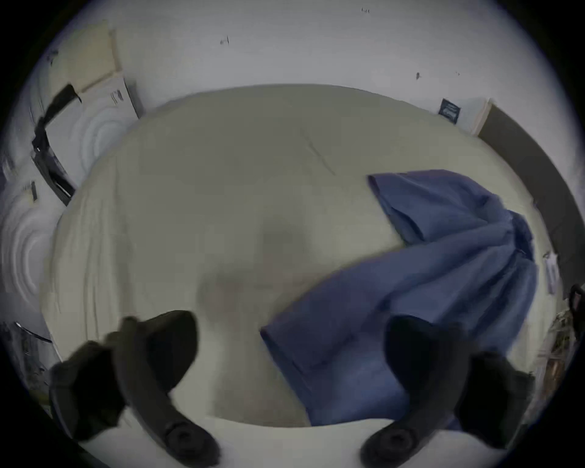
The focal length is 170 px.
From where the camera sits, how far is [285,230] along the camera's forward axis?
0.144 metres

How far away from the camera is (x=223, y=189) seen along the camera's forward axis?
0.172 metres

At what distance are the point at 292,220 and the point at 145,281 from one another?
0.509 ft

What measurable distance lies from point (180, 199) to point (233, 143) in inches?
4.49

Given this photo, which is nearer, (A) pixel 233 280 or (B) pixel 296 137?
(A) pixel 233 280

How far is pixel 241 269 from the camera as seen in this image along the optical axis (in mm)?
129

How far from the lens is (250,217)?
0.153 meters

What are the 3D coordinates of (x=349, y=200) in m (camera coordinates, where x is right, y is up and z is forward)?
(0.054, 0.033, 0.159)

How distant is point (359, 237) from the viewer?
0.140m

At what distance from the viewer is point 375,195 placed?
0.164 m

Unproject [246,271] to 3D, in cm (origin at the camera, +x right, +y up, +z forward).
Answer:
(-3.6, -2.8, 12.8)

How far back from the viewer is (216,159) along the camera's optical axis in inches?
7.98

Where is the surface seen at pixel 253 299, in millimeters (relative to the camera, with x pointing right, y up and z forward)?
(-29, -47, 118)

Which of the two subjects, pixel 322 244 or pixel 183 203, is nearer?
pixel 322 244

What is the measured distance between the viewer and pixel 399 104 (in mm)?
383

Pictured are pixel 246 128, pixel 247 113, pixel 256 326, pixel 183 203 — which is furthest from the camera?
pixel 247 113

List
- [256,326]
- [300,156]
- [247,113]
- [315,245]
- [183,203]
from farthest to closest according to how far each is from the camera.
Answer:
[247,113] → [300,156] → [183,203] → [315,245] → [256,326]

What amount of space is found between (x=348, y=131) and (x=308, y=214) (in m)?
0.183

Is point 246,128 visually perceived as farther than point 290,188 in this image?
Yes

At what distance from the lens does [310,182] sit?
0.563ft

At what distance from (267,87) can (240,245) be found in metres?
0.593

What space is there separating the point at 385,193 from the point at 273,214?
0.120 metres

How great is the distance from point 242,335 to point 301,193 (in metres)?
0.132
